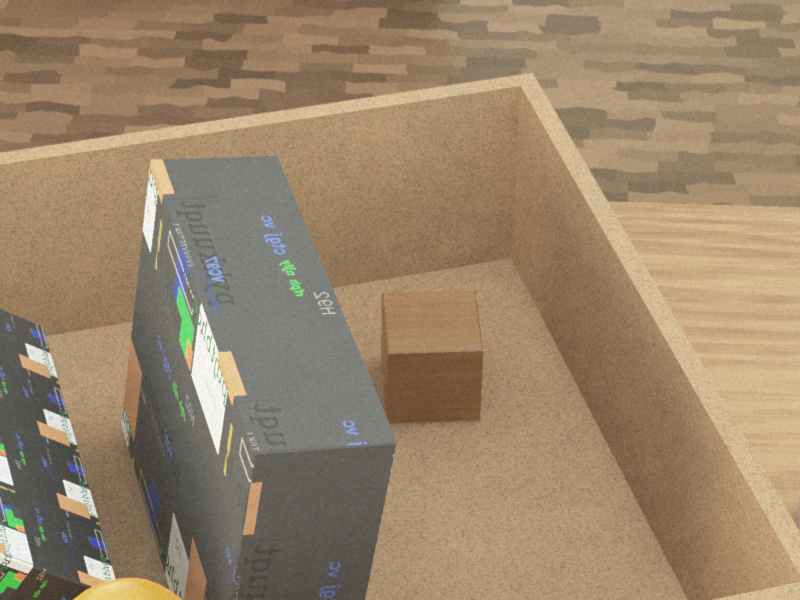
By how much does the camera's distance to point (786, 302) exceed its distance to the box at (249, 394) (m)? 0.33
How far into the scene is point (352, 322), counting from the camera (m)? 1.33
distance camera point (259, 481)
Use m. 1.01
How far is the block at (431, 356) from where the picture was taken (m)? 1.24
